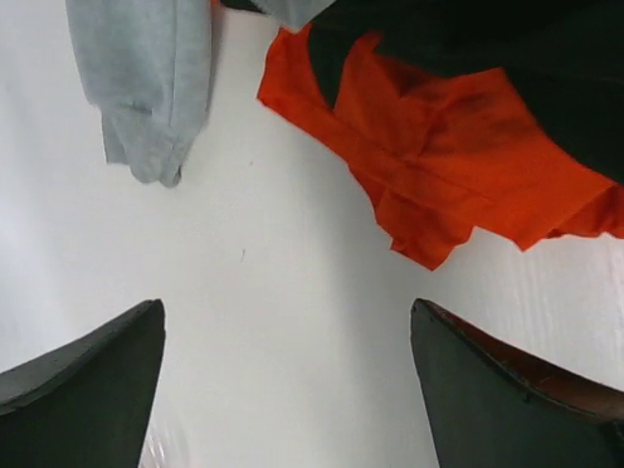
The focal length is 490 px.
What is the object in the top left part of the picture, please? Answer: A grey piece of cloth
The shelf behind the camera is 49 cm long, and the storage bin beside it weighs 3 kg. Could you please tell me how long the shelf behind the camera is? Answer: 49 cm
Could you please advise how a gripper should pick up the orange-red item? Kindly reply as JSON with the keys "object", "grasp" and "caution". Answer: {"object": "orange-red cloth", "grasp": "pinch a raised fold or a free edge between the fingers and lift slowly", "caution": "dark fabric lies against it, so check that it isn't picked up as well"}
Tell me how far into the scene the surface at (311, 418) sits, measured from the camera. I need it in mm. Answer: 410
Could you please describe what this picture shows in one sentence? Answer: A gripper's two dark fingers reach in from the bottom of the view over a white surface, with grey, orange-red and dark pieces of fabric lying towards the top.
